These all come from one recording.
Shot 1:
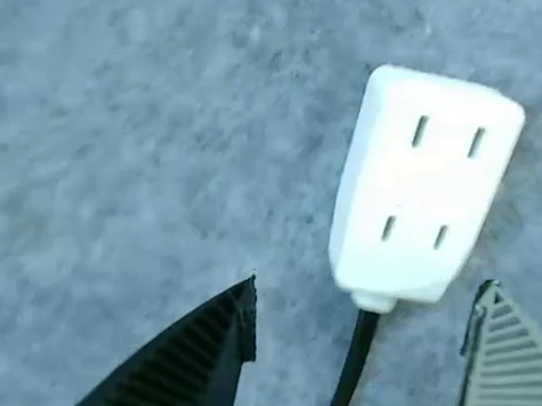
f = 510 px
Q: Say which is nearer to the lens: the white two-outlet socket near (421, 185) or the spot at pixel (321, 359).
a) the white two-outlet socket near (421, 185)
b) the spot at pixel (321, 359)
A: a) the white two-outlet socket near (421, 185)
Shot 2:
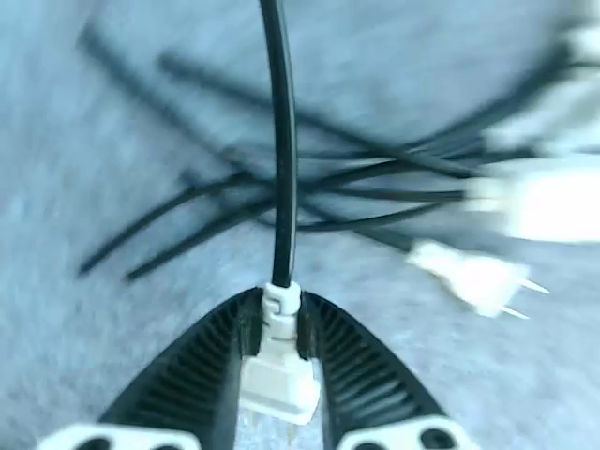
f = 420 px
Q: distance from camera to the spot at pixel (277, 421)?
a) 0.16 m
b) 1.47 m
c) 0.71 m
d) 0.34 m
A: a) 0.16 m
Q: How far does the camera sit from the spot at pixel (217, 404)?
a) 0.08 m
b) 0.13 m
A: a) 0.08 m
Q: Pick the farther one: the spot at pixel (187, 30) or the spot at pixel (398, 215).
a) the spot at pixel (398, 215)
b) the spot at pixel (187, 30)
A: a) the spot at pixel (398, 215)
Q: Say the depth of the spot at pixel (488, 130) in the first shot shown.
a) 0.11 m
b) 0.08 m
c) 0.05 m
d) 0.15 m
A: a) 0.11 m
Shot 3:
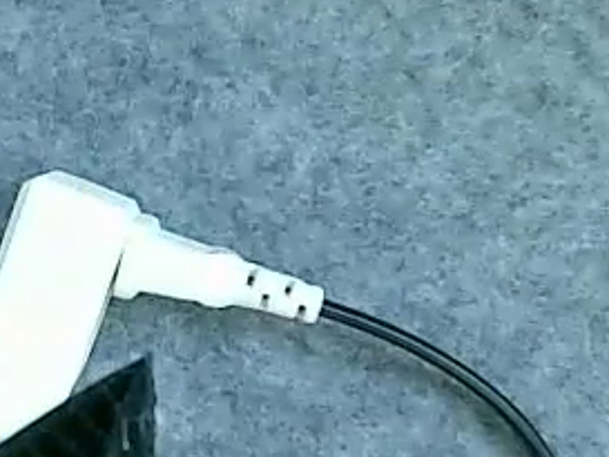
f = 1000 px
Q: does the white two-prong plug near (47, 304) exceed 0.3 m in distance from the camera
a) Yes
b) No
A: b) No
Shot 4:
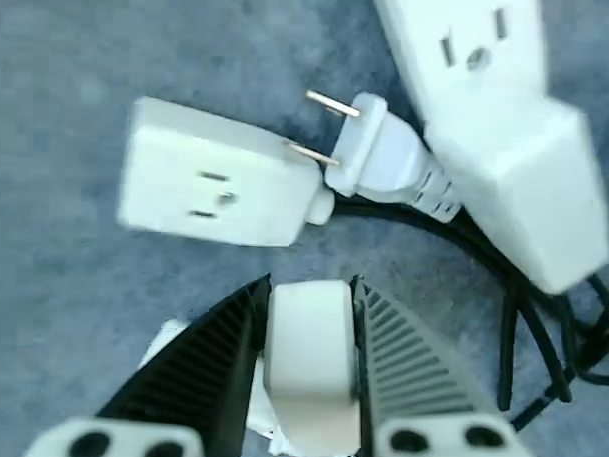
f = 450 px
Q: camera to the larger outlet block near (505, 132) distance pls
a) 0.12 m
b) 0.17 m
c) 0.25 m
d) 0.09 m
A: d) 0.09 m
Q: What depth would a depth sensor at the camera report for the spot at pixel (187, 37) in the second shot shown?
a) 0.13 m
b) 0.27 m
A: a) 0.13 m
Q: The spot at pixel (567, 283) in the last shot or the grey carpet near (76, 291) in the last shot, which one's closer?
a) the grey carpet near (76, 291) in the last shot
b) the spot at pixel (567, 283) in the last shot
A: b) the spot at pixel (567, 283) in the last shot
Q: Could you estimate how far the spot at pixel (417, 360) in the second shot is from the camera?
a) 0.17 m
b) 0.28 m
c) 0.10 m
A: a) 0.17 m
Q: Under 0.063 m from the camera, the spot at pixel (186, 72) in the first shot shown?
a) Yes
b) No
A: b) No
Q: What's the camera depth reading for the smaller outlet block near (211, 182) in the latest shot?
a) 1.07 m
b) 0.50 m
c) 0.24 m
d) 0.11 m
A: d) 0.11 m
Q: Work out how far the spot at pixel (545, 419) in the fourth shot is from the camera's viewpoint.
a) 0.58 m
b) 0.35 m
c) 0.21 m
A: c) 0.21 m
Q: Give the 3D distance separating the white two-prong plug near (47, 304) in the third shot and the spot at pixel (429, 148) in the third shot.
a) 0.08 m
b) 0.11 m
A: a) 0.08 m
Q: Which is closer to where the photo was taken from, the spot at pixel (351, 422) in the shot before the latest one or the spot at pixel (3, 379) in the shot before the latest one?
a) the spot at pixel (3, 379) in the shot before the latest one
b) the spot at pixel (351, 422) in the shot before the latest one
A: a) the spot at pixel (3, 379) in the shot before the latest one
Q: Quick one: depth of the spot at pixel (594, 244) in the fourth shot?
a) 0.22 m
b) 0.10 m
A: b) 0.10 m
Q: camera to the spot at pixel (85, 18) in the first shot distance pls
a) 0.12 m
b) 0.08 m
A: a) 0.12 m
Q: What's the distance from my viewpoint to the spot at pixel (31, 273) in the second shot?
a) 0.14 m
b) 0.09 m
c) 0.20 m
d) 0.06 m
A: a) 0.14 m
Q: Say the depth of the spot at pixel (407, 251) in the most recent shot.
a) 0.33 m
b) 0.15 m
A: b) 0.15 m
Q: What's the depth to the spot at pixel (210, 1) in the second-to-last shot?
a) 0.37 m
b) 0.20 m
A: b) 0.20 m
